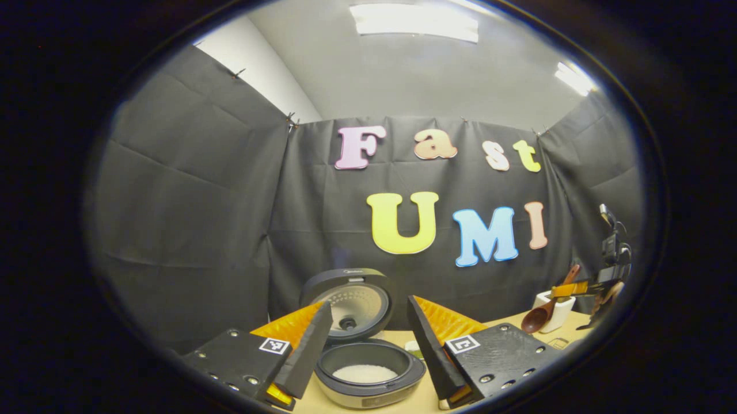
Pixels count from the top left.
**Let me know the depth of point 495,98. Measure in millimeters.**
1664 millimeters

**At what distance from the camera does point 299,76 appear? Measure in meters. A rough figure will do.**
1.95 meters

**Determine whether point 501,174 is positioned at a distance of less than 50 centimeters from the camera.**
no

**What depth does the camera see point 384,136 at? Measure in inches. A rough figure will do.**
44 inches

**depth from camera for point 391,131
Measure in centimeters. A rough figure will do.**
112 centimeters

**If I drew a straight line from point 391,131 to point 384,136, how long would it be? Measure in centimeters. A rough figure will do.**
8 centimeters

